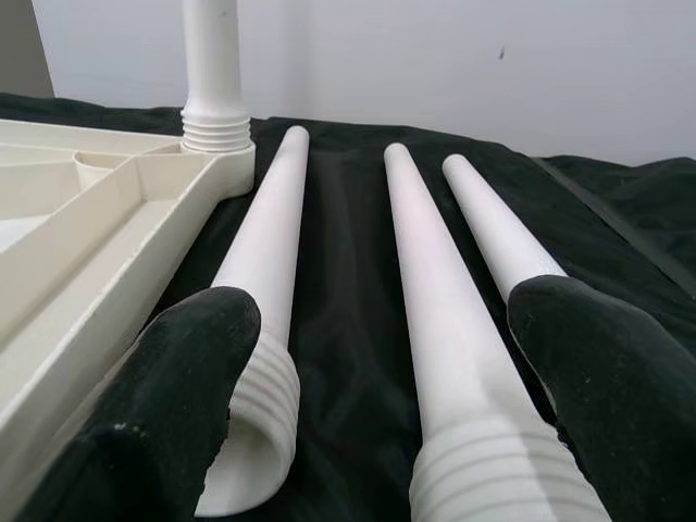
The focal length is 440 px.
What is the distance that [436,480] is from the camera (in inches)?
4.25

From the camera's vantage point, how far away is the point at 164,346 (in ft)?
0.224

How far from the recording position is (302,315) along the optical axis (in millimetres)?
204

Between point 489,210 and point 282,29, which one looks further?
point 282,29

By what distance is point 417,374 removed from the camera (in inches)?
6.01

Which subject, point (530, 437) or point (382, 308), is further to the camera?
point (382, 308)

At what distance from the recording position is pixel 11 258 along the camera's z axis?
17.7 centimetres

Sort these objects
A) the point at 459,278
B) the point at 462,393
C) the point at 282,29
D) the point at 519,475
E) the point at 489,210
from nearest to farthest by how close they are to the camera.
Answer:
the point at 519,475 → the point at 462,393 → the point at 459,278 → the point at 489,210 → the point at 282,29

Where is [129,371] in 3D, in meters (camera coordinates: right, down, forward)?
(-0.032, 0.017, 0.063)

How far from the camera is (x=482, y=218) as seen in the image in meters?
0.277

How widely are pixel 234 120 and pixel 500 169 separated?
0.281m

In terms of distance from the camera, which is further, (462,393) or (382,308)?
(382,308)

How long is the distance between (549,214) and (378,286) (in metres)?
0.204

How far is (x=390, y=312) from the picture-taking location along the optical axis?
0.695ft

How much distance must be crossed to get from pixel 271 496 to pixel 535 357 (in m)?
0.082

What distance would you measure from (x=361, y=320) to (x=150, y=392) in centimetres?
14.6

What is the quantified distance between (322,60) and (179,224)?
1.156 ft

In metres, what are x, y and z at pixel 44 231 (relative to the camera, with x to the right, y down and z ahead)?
(-0.139, -0.010, 0.198)

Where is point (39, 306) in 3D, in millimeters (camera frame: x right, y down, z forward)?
(-140, 24, 197)

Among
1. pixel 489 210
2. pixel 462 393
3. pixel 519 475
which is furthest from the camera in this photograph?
pixel 489 210

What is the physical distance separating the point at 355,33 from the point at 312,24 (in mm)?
49

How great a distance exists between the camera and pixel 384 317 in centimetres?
20.8

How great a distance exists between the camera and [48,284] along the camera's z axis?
0.665 ft
